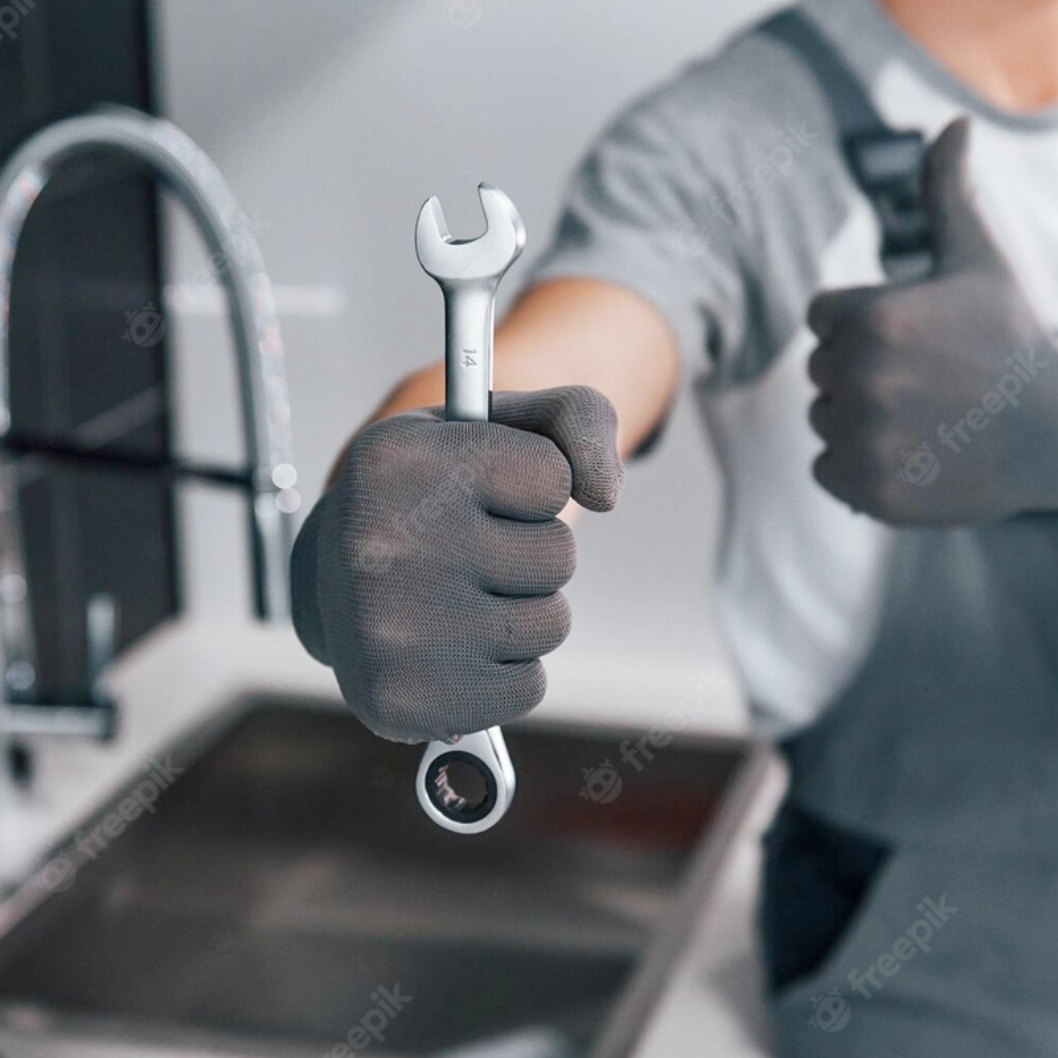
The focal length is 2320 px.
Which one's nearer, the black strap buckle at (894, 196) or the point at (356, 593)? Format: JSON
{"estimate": "point at (356, 593)"}
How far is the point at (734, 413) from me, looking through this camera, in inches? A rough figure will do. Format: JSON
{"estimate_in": 47}
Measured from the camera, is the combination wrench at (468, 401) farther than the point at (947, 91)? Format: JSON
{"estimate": false}
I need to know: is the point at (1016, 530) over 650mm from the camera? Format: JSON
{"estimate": true}
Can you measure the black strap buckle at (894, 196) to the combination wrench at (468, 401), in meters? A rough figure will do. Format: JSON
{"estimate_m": 0.32}
